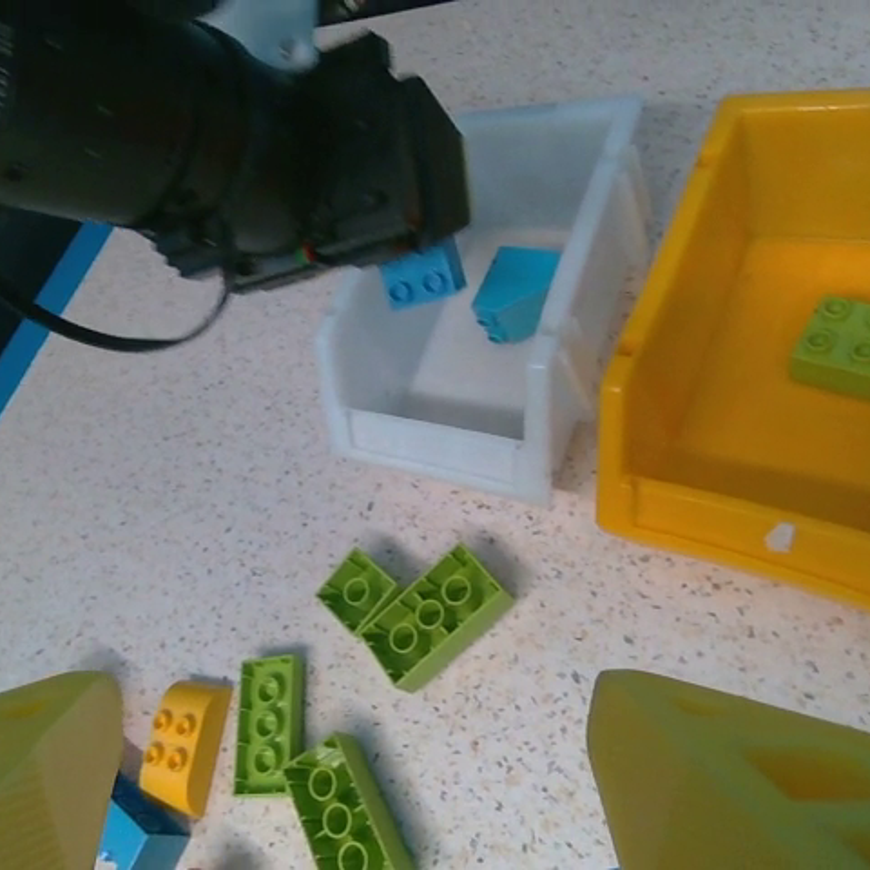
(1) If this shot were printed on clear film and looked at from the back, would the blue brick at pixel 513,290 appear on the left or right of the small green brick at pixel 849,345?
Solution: right
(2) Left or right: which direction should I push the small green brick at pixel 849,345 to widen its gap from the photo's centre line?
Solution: right
